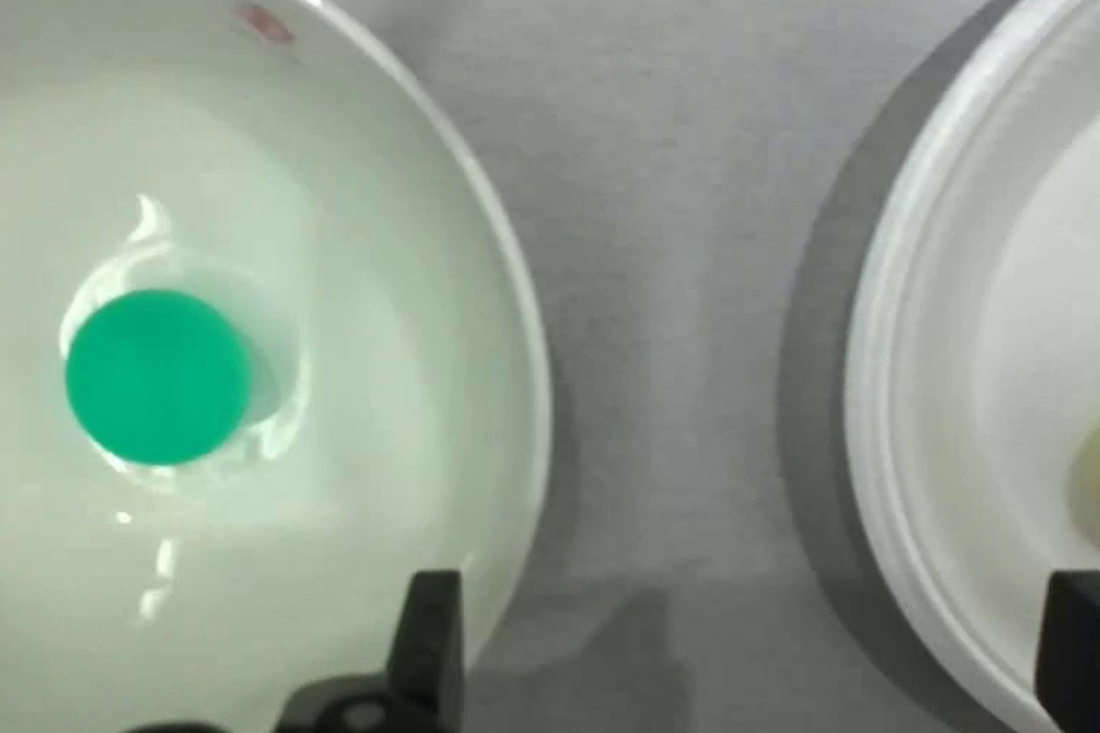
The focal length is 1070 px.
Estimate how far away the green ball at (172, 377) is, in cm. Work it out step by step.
Real span ≈ 4.2 cm
Edge pixels: (66, 377), (250, 377)
Span in the image = 250 − 66 = 184 px
Depth = focal length × real span ÷ span in the image = 1070 × 4.2 ÷ 184 = 24.4 cm
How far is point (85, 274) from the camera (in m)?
0.26
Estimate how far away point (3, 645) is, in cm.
25.3
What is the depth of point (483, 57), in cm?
25.6
